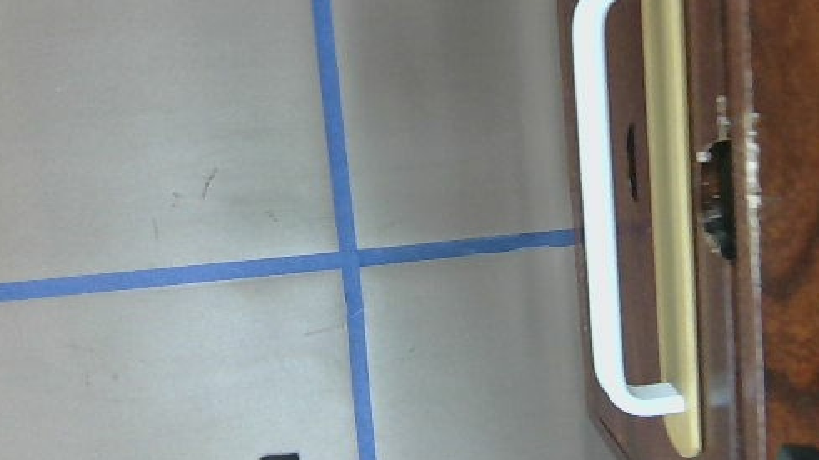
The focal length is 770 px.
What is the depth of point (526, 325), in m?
0.462
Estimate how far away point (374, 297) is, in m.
0.444
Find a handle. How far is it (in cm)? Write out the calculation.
Position in the image: (674, 399)
Opposite edges: (583, 190), (690, 184)
Size in the image = √((690 − 583)² + (190 − 184)²) = 107 px
True size ≈ 3.8 cm
Distance from the camera = focal length × true size / size in the image = 770 × 3.8 / 107 = 27.3 cm
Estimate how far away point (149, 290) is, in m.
0.423
